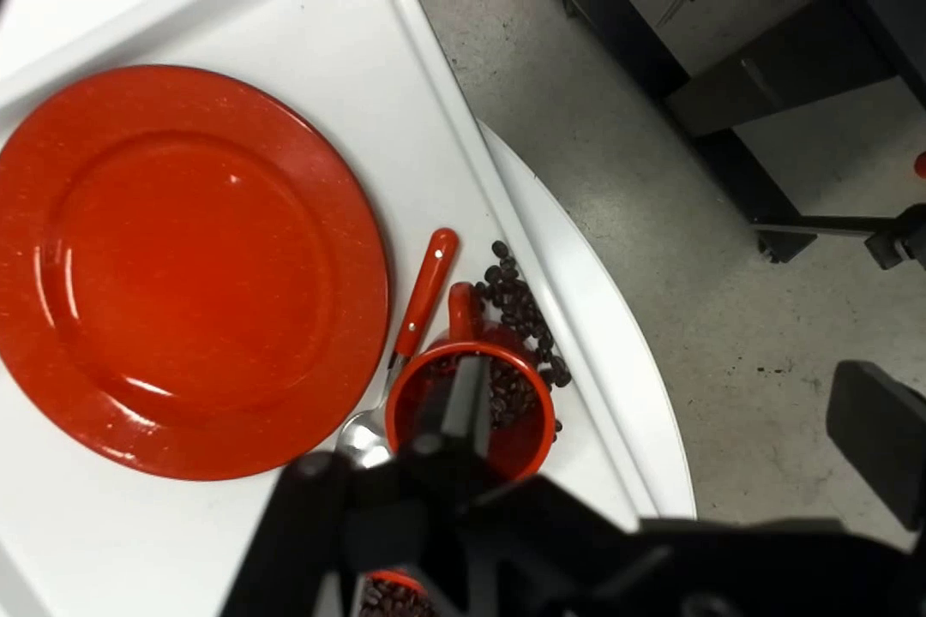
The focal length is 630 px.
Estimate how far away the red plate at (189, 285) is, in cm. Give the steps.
Real size ≈ 25.3 cm
Edges: (188, 68), (188, 478)
Size in pixels = 478 − 68 = 410 px
Distance = focal length × real size ÷ size in pixels = 630 × 25.3 ÷ 410 = 38.9 cm
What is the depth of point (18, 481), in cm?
44.1
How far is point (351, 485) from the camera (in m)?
0.103
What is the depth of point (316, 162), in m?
0.376
